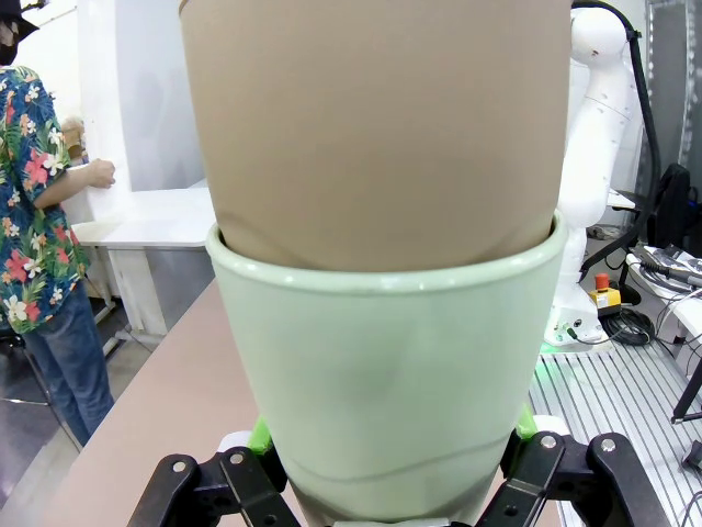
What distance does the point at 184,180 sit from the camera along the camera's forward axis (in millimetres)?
2210

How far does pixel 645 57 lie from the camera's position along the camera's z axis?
2.825 metres

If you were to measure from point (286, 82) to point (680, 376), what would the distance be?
3.363 feet

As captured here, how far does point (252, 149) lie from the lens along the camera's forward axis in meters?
0.060

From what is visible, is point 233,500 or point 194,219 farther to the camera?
point 194,219

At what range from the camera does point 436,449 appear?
7.8cm

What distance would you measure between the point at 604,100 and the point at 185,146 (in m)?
2.226

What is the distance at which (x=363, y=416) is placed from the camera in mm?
73

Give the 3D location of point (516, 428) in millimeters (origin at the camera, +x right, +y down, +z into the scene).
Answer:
(47, 46, 103)

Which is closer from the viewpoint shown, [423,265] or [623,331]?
[423,265]

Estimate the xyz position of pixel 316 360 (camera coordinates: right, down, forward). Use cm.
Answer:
(-0.6, 1.6, 6.9)

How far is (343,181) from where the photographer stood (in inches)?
2.33

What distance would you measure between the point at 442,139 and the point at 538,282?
3.1 cm

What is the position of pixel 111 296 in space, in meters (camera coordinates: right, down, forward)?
(-1.628, 0.175, 2.353)

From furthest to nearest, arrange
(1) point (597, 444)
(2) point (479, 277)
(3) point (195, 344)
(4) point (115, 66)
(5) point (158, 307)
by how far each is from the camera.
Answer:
(5) point (158, 307) > (4) point (115, 66) > (3) point (195, 344) > (1) point (597, 444) > (2) point (479, 277)

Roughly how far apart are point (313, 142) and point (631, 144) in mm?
4363

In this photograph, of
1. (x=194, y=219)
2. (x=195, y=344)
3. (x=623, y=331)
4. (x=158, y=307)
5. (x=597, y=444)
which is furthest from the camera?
(x=158, y=307)

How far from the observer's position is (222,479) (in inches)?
3.52

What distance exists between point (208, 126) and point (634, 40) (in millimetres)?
703

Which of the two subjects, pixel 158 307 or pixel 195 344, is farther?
pixel 158 307

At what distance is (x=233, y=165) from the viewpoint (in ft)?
0.207

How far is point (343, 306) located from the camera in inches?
2.45

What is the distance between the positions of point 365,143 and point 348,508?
8.8 cm
